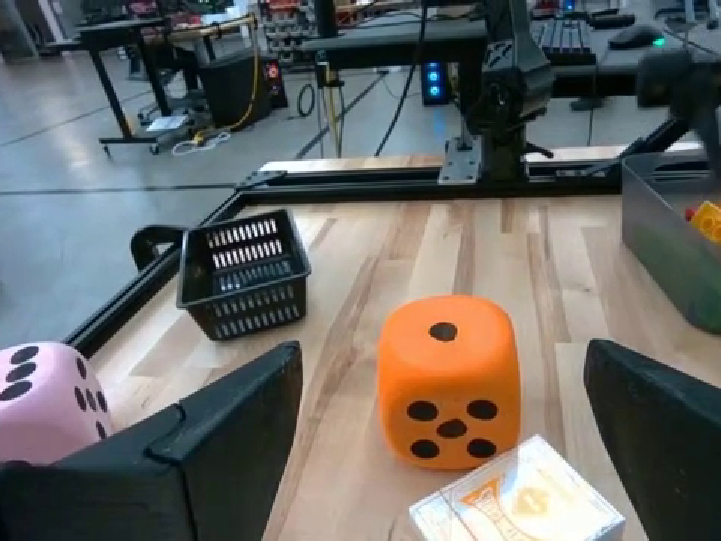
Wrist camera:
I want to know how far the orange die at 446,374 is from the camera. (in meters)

0.257 meters.

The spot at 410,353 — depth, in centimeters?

27.1 centimeters.

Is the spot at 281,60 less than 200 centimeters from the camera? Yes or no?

No.

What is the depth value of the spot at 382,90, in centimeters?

487.1 centimeters.

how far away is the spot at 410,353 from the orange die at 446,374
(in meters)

0.025 meters.

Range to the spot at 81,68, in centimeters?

649.9 centimeters.

